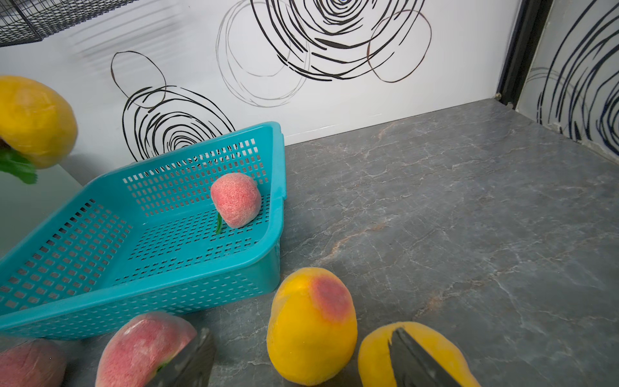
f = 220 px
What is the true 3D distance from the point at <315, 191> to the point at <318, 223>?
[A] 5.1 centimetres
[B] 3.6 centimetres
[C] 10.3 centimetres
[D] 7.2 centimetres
D
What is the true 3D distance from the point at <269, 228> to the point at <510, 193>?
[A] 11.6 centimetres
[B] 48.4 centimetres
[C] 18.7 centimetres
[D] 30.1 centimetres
D
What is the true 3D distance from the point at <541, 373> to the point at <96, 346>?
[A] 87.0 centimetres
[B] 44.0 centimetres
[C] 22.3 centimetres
B
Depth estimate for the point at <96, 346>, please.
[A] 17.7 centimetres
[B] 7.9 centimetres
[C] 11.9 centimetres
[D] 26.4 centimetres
D
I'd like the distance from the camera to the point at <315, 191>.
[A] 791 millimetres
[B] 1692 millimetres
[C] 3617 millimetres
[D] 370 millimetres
D
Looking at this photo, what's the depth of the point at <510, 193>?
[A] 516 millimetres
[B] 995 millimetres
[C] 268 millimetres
C
